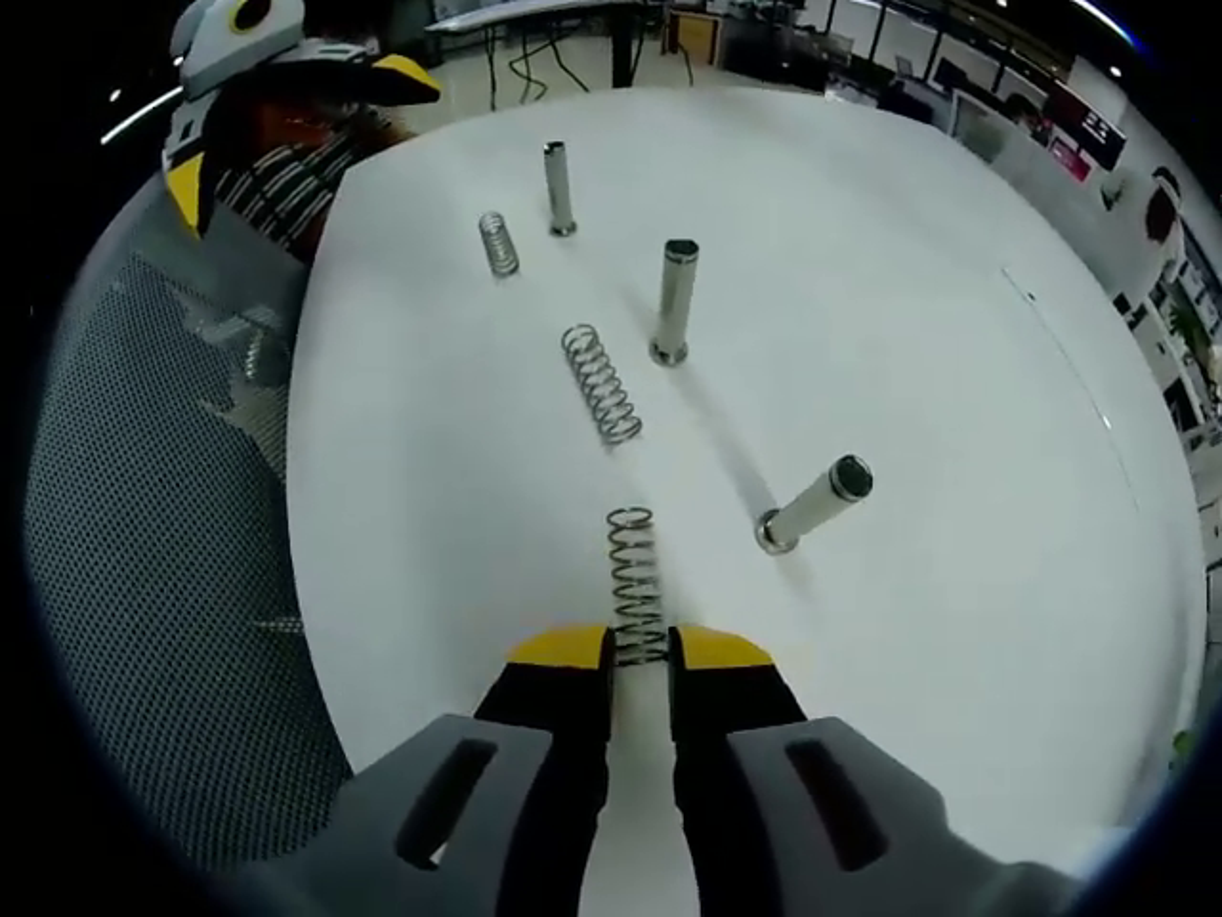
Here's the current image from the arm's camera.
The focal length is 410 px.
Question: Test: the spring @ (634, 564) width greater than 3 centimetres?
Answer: no

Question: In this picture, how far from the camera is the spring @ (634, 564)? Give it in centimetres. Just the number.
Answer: 13.4

